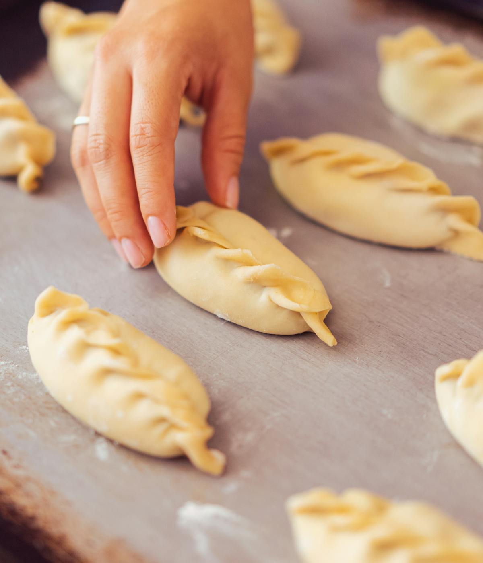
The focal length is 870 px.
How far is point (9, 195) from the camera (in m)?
0.481
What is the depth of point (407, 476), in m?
0.355
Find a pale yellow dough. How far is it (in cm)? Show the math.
Position in the image: (119, 381)
Edge pixels: (35, 313), (224, 462)
Apparent size = sqrt((224 - 35)^2 + (462 - 313)^2) = 241 px
True size ≈ 10.0 cm
Depth = focal length * true size / apparent size = 870 * 10.0 / 241 = 36.1 cm
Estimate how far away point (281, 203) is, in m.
0.476
